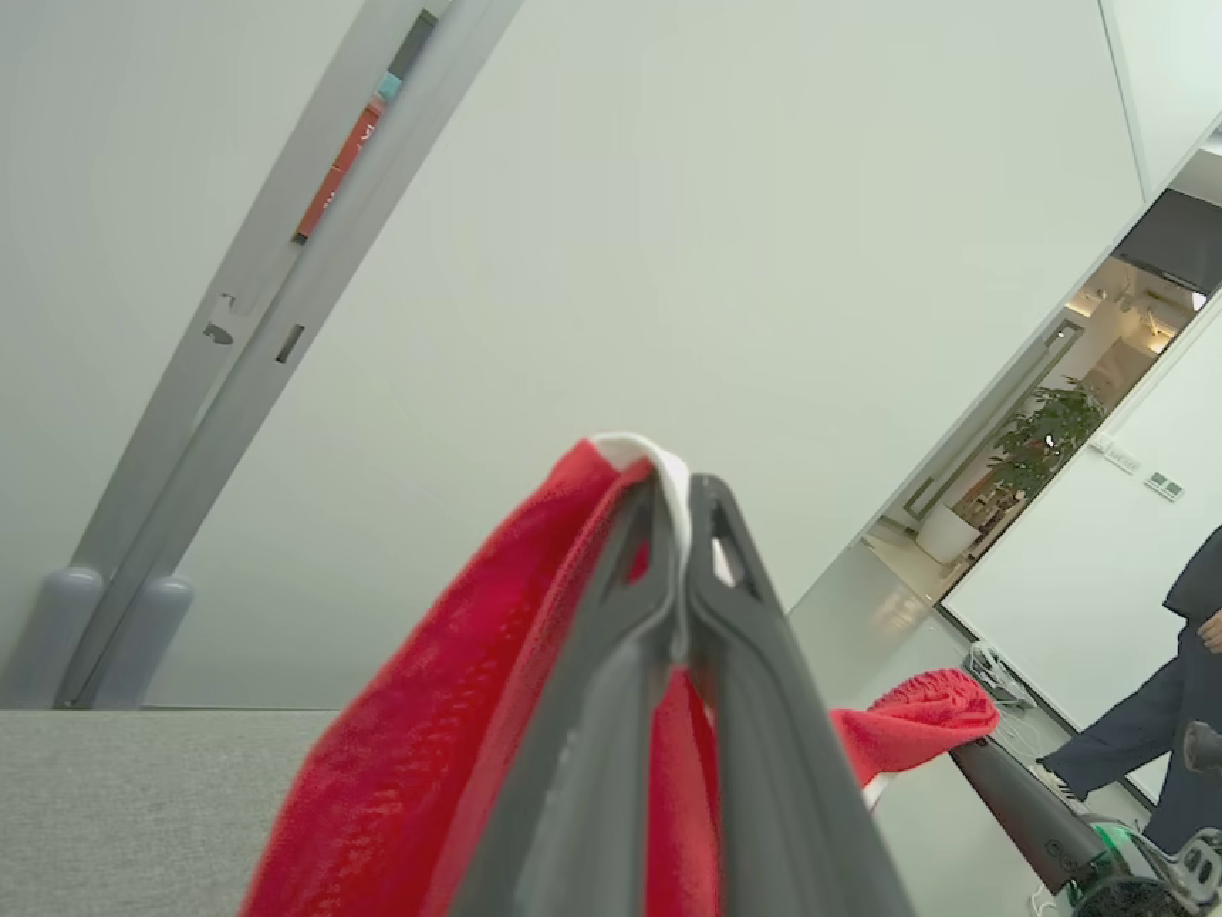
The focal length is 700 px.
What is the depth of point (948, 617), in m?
3.785
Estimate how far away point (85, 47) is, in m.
0.376
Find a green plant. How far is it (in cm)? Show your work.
Position in the image: (1052, 428)
Edge pixels: (989, 493), (1085, 389)
Apparent size = sqrt((1085 - 989)**2 + (493 - 389)**2) = 142 px
Actual size ~ 73.8 cm
Depth = focal length * actual size / apparent size = 700 * 73.8 / 142 = 363.8 cm
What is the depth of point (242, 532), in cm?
60.6
